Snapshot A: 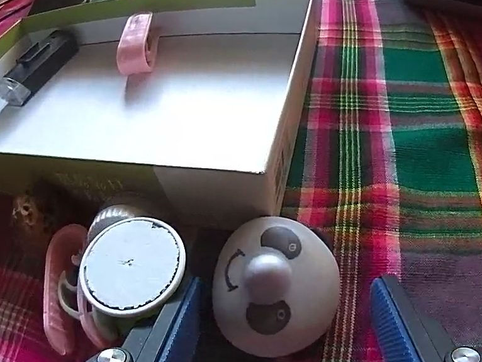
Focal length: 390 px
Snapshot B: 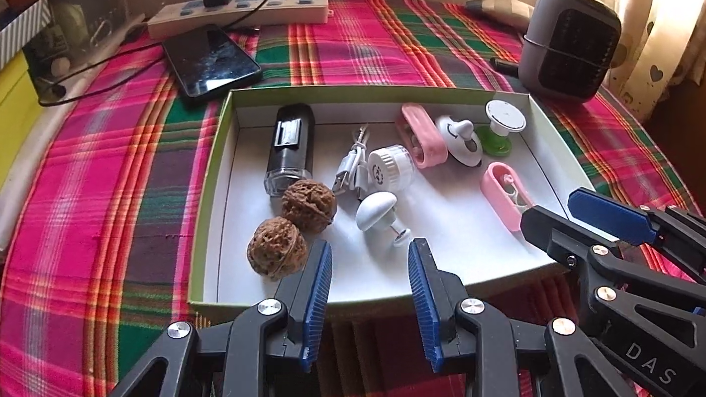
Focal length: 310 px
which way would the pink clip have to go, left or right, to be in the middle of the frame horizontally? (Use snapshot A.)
right
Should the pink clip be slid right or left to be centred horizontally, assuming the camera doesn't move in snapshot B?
left
